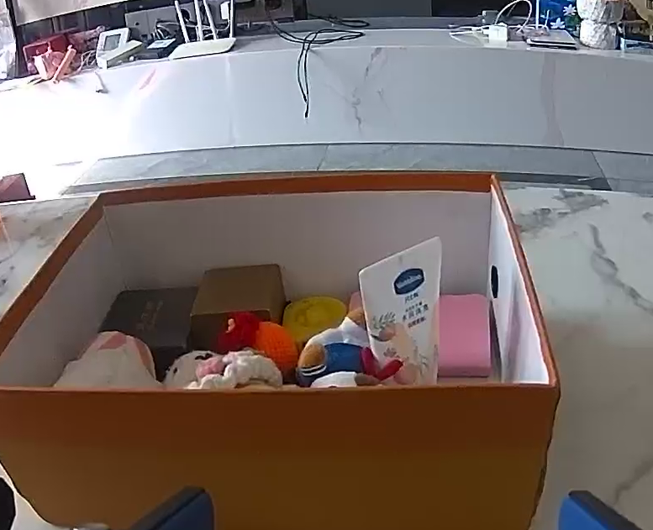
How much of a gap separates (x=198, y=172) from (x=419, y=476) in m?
1.599

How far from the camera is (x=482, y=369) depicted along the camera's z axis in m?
0.399

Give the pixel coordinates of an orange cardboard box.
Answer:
(274, 446)

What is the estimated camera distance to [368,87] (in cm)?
174.4

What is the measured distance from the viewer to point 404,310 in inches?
13.84

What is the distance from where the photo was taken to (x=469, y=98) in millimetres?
1717

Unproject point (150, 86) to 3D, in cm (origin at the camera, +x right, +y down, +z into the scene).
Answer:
(-54.0, -55.0, 182.7)

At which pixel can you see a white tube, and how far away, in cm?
(404, 312), 35.2 cm

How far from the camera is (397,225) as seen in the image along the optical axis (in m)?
0.442

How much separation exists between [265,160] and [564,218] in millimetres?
1297

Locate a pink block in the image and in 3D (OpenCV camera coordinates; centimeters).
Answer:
(465, 343), at (9.2, 5.2, 41.1)

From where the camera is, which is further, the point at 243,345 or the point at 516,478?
the point at 243,345

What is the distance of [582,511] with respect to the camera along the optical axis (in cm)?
10.4

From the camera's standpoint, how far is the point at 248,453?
27.7 cm

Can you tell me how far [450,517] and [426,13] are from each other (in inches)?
73.48

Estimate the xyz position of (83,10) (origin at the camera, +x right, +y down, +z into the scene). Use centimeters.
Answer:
(-85.6, -90.6, 197.3)

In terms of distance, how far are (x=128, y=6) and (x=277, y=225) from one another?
184.3cm

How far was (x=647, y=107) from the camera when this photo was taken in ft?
5.316

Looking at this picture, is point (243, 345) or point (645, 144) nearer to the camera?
point (243, 345)
